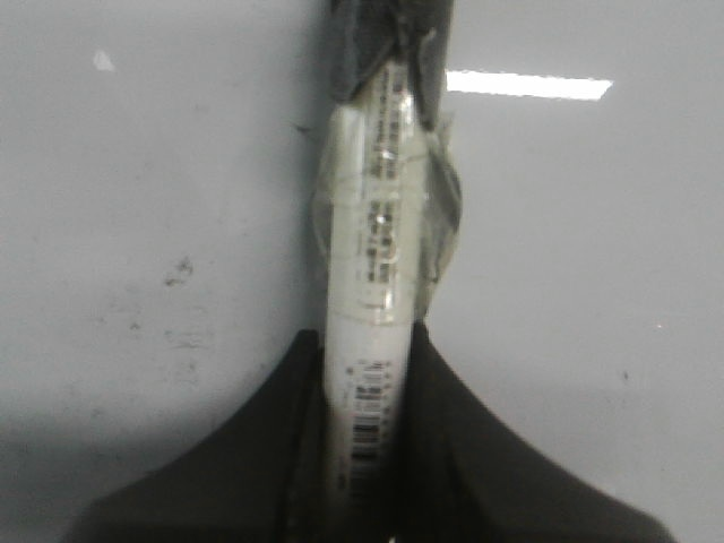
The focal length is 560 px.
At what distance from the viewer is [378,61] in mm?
89

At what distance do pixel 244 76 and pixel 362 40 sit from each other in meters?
0.030

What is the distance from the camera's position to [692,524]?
0.139m

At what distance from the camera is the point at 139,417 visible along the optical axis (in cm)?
12.8

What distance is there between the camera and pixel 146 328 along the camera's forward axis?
122 millimetres

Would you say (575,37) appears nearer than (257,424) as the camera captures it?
No

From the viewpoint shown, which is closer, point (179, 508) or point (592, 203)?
point (179, 508)

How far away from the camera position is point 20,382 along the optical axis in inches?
4.93

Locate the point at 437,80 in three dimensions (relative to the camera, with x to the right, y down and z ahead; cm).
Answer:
(1.2, -2.8, 9.3)

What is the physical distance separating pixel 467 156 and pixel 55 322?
0.310 ft

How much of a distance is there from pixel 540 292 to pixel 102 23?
0.103 m

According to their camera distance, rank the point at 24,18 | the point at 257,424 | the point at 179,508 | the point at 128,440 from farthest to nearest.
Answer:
the point at 128,440 > the point at 24,18 > the point at 257,424 > the point at 179,508

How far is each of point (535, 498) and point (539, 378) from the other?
0.226 ft

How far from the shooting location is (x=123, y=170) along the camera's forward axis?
0.113 metres

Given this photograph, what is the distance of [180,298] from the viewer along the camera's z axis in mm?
120

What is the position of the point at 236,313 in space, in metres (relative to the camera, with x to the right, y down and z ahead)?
(-0.027, 0.014, 0.122)

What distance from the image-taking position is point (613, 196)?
4.58 inches

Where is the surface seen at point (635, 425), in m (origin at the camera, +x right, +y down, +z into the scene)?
(0.063, 0.041, 0.131)

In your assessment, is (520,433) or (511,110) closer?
(511,110)

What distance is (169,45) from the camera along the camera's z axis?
10.6 cm

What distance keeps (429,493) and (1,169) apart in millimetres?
101

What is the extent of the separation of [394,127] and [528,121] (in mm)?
35

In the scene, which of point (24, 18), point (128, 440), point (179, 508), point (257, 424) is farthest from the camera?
point (128, 440)
